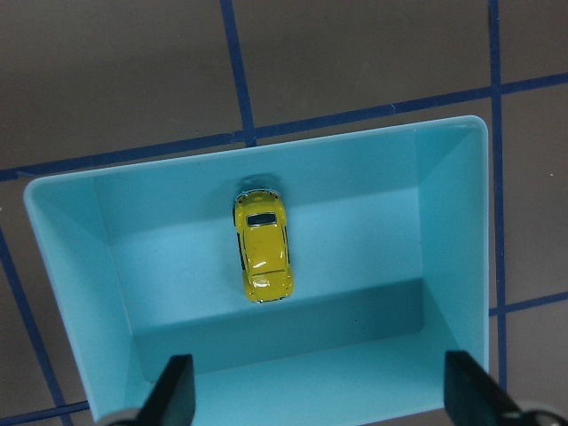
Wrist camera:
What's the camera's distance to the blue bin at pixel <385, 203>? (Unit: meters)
0.402

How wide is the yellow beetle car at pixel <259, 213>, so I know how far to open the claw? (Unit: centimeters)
4.3

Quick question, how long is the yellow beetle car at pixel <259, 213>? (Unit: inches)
4.2

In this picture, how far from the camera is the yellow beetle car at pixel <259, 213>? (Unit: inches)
14.0

